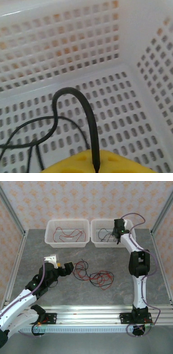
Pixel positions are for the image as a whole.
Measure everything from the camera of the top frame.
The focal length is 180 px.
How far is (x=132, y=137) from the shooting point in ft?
0.67

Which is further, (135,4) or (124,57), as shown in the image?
(124,57)

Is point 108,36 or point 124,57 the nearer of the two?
point 108,36

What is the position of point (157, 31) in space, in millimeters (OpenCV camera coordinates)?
(75, -58, 183)

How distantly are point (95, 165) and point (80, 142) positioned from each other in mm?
136

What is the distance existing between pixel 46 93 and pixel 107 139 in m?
0.10

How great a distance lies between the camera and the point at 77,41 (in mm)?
215

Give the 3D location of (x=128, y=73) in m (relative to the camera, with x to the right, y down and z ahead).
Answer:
(0.059, -0.018, 0.242)

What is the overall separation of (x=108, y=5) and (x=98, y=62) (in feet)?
0.25

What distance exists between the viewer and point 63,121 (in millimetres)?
218

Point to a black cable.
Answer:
(88, 117)

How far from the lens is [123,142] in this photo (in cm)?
20.1

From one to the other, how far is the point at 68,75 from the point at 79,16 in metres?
0.08

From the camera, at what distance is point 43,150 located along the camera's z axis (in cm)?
20.4

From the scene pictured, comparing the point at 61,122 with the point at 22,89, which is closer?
the point at 61,122

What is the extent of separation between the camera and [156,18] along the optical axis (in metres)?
0.18

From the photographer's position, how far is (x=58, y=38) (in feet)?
0.67

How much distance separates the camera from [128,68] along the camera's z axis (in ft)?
0.80
